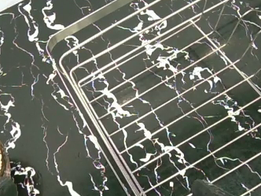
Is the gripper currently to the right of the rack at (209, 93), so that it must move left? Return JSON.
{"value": false}
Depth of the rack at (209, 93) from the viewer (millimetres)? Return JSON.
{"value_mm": 429}
